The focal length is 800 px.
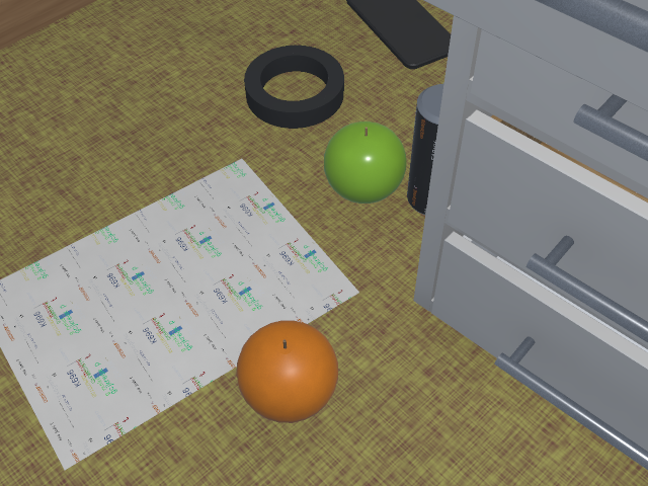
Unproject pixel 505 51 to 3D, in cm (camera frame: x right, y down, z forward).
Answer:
(10.5, -11.1, 46.4)

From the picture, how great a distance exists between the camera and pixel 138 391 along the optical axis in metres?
0.691

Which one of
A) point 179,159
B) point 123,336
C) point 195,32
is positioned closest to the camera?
point 123,336

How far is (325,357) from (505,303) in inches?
5.80

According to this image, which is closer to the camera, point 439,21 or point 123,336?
point 123,336

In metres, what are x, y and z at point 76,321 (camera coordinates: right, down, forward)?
(-0.227, 0.072, 0.734)

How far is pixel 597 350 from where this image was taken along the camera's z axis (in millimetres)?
582

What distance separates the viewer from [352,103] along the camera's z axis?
35.59 inches

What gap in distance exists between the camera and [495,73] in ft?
1.575

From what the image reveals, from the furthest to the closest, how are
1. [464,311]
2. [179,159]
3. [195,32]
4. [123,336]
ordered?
[195,32], [179,159], [123,336], [464,311]

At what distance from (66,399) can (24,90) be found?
40.8cm

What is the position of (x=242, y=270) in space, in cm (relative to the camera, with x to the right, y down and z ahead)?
(-7.8, 2.7, 76.6)

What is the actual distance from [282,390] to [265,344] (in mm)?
39

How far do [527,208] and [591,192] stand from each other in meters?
0.057

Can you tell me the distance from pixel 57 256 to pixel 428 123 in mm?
378

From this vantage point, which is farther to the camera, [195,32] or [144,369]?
[195,32]

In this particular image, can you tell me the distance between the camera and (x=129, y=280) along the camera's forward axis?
76.1cm

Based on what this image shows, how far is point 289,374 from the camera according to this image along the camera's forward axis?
61.9 centimetres

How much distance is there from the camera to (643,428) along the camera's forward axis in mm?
604

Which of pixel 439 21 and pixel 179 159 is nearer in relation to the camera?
pixel 179 159

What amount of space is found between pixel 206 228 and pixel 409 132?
0.248m

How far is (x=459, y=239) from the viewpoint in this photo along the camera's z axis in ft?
2.053

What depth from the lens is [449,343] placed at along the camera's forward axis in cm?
71.6
